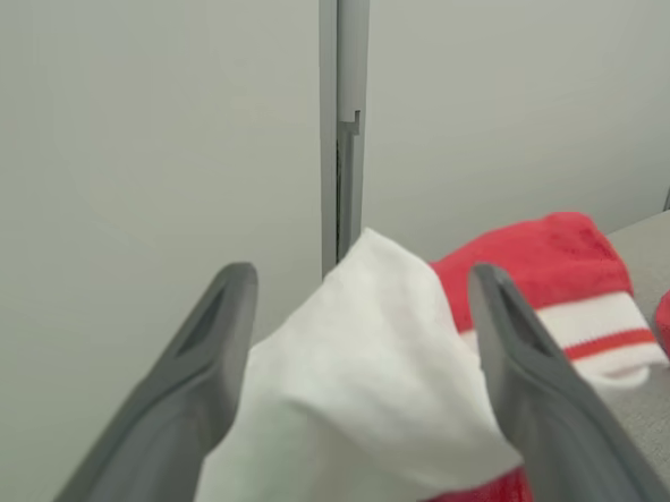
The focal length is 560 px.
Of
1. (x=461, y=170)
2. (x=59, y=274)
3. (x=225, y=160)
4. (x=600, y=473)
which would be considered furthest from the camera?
(x=461, y=170)

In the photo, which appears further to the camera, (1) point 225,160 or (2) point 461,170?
(2) point 461,170

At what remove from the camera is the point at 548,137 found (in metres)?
1.02

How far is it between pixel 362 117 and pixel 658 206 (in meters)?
1.05

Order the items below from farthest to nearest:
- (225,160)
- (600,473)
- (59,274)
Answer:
(225,160), (59,274), (600,473)

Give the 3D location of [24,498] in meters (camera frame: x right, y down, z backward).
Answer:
(-0.373, 0.298, -0.692)

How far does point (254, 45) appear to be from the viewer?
25.24 inches

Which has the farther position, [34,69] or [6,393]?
[6,393]

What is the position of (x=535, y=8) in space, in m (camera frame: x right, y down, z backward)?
(0.327, -0.396, -0.867)

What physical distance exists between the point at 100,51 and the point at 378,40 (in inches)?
13.63

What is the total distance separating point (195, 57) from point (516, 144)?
604 mm

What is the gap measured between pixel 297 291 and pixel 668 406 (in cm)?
51.2

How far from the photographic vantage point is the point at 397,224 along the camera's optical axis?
2.885 ft

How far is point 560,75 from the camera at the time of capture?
96.9cm

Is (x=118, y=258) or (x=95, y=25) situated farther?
(x=118, y=258)

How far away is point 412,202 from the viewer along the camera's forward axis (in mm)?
884

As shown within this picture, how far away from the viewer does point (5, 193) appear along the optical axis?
1.826 feet

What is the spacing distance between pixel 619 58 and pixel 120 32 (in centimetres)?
94.0

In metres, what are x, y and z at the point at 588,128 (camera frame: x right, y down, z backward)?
(0.518, -0.250, -1.085)

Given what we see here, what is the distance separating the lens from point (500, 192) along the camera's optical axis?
1.00m

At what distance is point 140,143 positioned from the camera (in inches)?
24.06

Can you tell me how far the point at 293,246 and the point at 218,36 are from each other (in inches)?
11.55

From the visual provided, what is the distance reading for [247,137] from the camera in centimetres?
68.2
